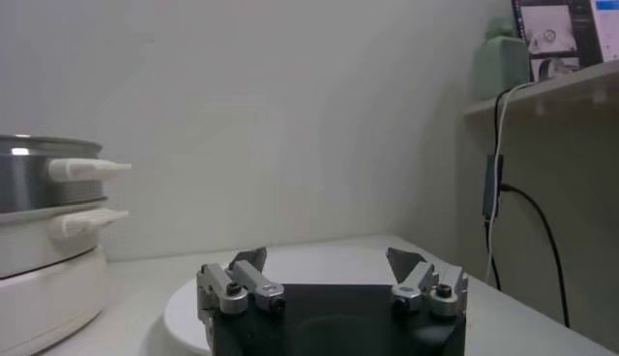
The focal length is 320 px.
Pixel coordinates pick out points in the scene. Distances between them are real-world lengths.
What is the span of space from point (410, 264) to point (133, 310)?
1.318 feet

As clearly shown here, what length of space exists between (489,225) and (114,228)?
788 millimetres

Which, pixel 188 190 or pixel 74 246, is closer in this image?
pixel 74 246

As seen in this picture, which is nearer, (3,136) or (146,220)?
(3,136)

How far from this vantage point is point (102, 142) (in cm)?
65.3

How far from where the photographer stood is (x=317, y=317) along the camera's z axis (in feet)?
0.449

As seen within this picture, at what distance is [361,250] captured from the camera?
2.151 ft

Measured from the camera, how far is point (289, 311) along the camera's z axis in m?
0.142

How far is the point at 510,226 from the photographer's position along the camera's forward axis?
0.841 m

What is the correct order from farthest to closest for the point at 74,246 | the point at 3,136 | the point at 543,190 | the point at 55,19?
the point at 543,190, the point at 55,19, the point at 74,246, the point at 3,136

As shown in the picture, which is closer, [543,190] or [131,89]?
[131,89]

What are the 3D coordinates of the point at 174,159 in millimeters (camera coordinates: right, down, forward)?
(-297, -44, 678)

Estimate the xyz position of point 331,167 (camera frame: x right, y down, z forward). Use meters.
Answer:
(0.043, -0.027, 0.751)

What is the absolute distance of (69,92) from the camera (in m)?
0.640

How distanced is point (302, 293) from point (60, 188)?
35.0cm

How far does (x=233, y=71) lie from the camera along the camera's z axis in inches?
27.35

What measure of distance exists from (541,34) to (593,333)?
32.92 inches

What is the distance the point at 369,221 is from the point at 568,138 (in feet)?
1.917

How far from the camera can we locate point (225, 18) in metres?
0.685

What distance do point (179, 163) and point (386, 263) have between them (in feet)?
1.549

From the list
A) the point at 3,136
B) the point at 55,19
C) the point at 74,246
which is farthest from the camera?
the point at 55,19

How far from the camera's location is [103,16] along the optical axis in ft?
2.116

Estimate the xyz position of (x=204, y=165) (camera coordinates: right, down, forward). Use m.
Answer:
(-0.237, -0.030, 0.692)
